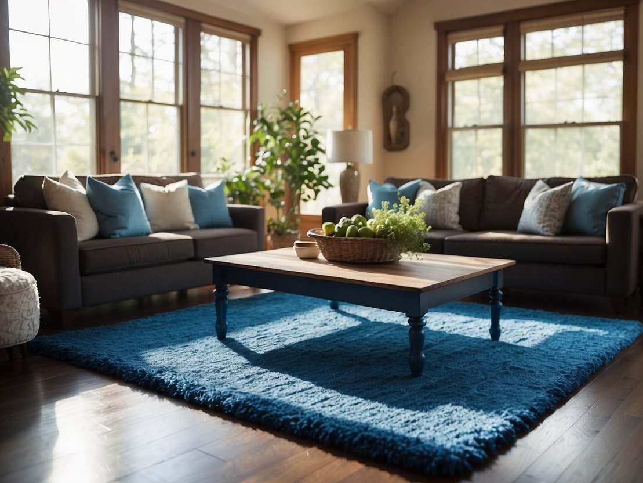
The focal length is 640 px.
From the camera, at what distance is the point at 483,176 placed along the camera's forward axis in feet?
20.4

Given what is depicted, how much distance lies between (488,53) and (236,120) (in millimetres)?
2572

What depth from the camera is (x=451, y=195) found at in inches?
203

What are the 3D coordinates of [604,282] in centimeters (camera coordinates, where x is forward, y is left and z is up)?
(413, -184, -27)

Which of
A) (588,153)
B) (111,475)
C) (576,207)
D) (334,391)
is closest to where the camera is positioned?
(111,475)

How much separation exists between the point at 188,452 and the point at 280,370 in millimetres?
852

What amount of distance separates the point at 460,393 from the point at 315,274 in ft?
2.77

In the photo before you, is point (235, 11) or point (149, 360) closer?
point (149, 360)

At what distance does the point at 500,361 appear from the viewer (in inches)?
119

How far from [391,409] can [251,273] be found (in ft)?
3.94

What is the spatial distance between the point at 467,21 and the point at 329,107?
1.62 metres

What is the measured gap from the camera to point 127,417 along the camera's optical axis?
2403 millimetres

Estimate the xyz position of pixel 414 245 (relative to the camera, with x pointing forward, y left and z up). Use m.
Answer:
(3.14, -0.46, -0.02)

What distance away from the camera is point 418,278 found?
2.82 meters

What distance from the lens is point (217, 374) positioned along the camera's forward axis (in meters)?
2.84

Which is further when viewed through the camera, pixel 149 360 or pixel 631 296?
pixel 631 296

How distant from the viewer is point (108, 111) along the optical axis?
524cm

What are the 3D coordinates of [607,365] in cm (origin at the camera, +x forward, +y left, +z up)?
(306, -138, -60)

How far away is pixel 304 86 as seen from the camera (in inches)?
275

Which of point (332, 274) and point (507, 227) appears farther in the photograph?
point (507, 227)

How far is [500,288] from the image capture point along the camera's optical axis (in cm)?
339

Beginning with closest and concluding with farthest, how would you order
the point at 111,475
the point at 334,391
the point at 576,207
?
the point at 111,475
the point at 334,391
the point at 576,207

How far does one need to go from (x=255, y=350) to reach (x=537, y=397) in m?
1.40
